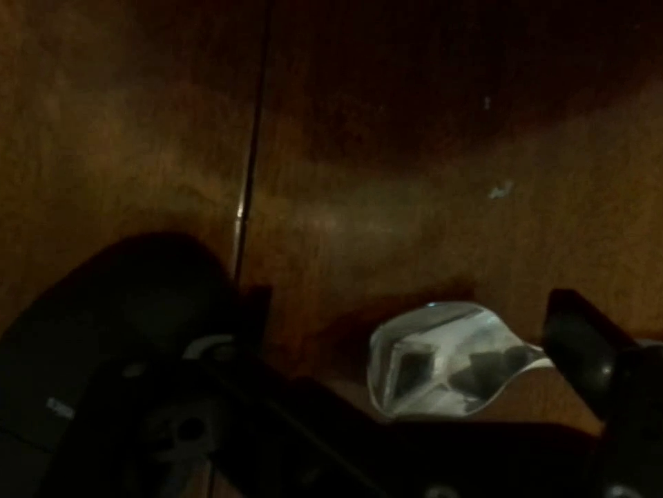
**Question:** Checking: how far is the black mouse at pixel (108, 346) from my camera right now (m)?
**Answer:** The camera is 0.144 m from the black mouse at pixel (108, 346).

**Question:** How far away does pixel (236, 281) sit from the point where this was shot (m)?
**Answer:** The camera is 0.164 m from pixel (236, 281).

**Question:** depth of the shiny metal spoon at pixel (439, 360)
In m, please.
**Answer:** Around 0.176 m.

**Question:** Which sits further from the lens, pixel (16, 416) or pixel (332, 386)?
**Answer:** Pixel (332, 386) lies farther out.

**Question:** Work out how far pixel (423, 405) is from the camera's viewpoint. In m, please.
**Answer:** 0.176 m or so.

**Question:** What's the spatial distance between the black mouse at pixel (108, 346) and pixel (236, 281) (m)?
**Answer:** I'd say 0.043 m.

